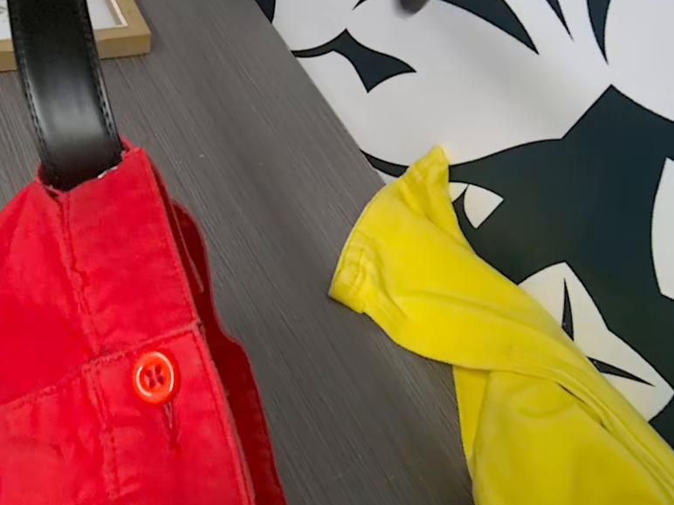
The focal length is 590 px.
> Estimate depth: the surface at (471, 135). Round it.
~53 cm
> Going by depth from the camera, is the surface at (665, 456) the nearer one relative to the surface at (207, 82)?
Yes
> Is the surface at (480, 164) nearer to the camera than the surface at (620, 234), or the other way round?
The surface at (620, 234)
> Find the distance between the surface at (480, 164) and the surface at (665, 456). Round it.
~23 cm
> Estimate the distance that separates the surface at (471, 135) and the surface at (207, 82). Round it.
~25 cm
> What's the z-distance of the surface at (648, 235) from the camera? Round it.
~44 cm
